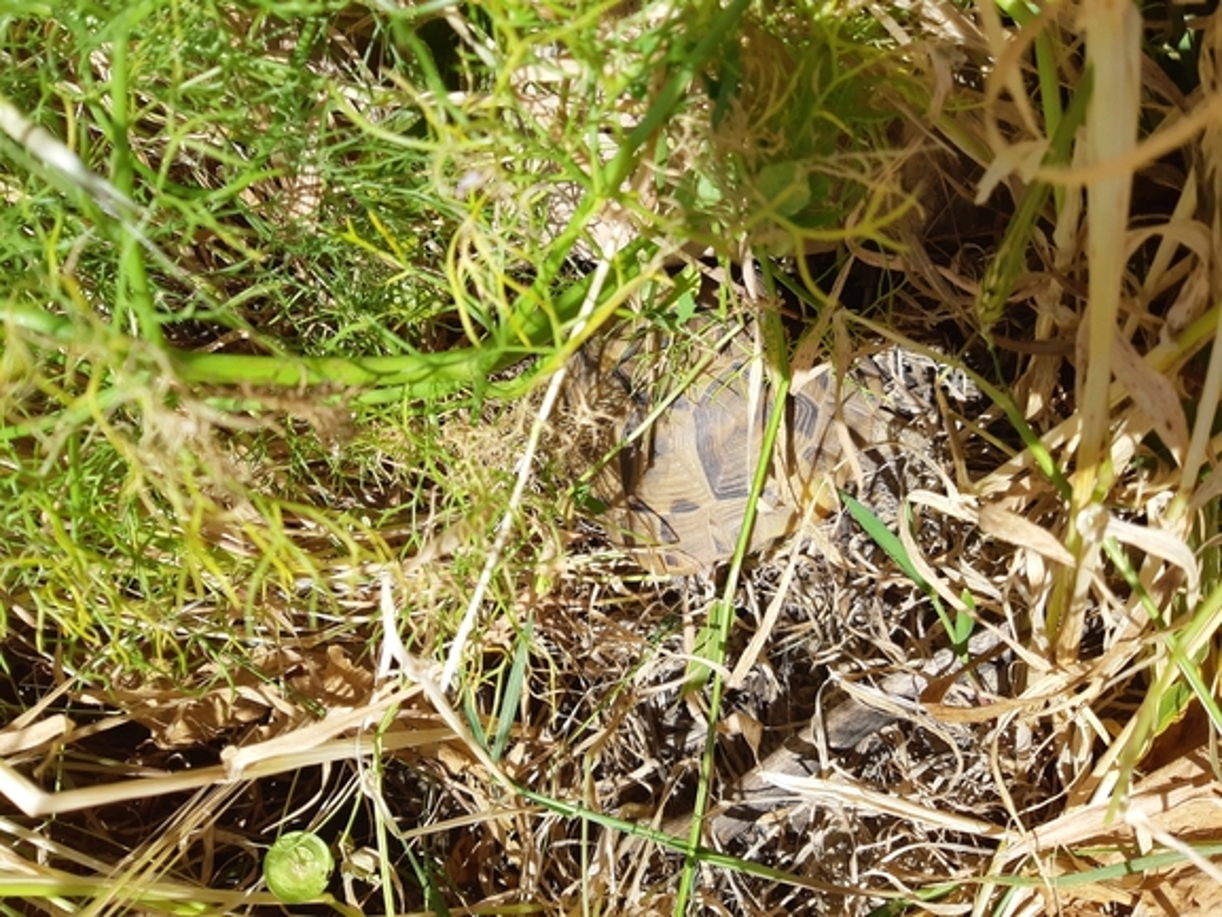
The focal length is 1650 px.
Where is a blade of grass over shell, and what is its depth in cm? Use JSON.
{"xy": [725, 604], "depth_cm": 81.9}
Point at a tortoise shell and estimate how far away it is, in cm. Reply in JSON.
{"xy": [714, 447], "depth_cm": 82.0}
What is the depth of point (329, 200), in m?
0.78
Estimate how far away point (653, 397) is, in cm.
81.9
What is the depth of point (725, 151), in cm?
66.9
